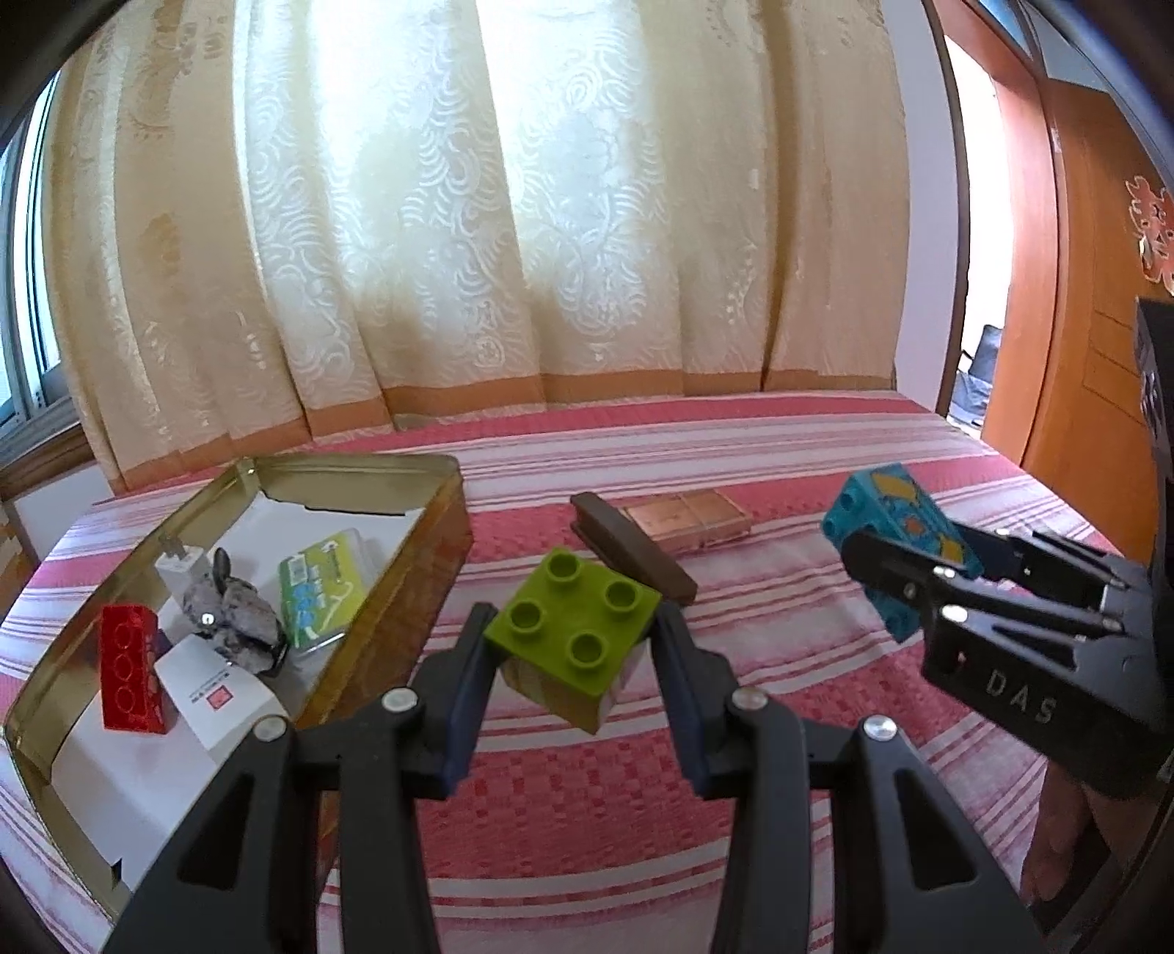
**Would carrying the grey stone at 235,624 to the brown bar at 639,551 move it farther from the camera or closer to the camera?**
Farther.

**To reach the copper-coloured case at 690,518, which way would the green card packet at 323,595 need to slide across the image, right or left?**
Right.

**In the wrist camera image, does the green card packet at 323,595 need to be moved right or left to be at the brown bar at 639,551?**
Right.

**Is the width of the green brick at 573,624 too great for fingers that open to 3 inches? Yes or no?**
No.

